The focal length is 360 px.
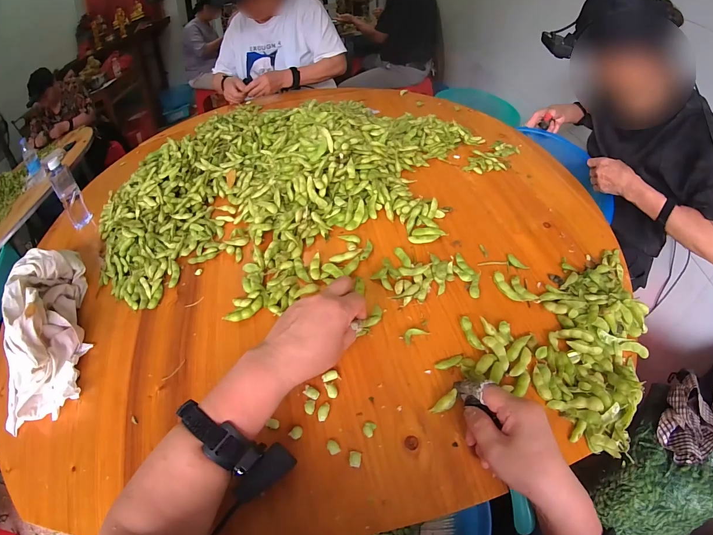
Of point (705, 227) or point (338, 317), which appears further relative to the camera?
point (705, 227)

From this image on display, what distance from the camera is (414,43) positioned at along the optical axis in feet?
5.841

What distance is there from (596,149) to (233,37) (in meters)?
1.219

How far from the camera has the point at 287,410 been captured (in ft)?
1.171

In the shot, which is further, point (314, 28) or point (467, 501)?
point (314, 28)

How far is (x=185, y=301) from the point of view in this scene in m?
0.476

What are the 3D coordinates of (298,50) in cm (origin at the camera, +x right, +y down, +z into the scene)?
(-21.7, -72.3, 103.0)

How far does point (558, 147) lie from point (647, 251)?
0.357 meters

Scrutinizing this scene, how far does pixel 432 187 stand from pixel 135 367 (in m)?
0.547

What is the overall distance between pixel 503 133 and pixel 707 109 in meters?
0.499

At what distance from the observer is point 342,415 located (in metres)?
0.351

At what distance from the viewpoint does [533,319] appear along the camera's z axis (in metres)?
0.405

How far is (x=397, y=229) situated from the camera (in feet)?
1.737

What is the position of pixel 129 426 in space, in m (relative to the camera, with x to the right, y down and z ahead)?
(-0.286, 0.187, 0.341)

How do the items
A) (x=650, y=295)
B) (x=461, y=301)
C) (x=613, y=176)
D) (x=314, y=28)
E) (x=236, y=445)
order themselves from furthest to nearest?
(x=314, y=28), (x=650, y=295), (x=613, y=176), (x=461, y=301), (x=236, y=445)

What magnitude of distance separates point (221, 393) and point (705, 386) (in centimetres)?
98.7

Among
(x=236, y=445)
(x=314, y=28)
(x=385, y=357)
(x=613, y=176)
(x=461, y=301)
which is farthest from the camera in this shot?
(x=314, y=28)

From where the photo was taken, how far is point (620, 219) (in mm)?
688

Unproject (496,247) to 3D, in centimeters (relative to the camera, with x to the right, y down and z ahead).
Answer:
(20.5, -3.1, 49.6)

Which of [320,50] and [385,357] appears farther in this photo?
[320,50]

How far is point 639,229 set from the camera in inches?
26.72

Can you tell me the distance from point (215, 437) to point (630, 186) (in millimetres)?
794

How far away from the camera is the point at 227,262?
1.699ft
